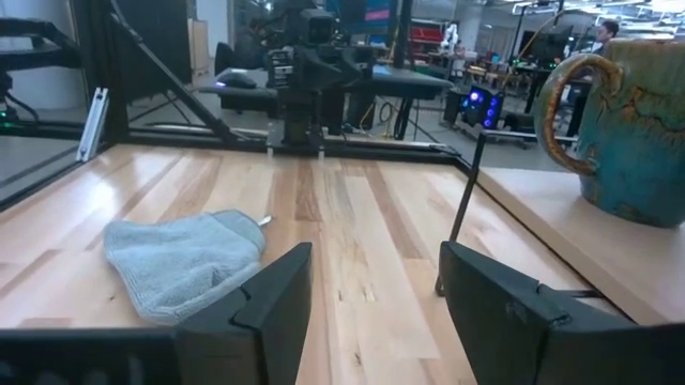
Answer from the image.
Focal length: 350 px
Q: Give the straight-line distance between the dark mug at (628, 165) and the tool tip.
Options: 8.2 in | 17.7 in | 26.1 in | 12.1 in
A: 8.2 in
Q: to reach the grey cloth at (184, 260) the gripper should move how much each direction in its frame
Options: right: 6.7 in / down: 5.1 in / forward: 8.2 in | left: 6.7 in / up: 5.1 in / forward: 8.2 in | left: 6.7 in / down: 5.1 in / forward: 8.2 in | right: 6.7 in / up: 5.1 in / forward: 8.2 in
A: left: 6.7 in / down: 5.1 in / forward: 8.2 in
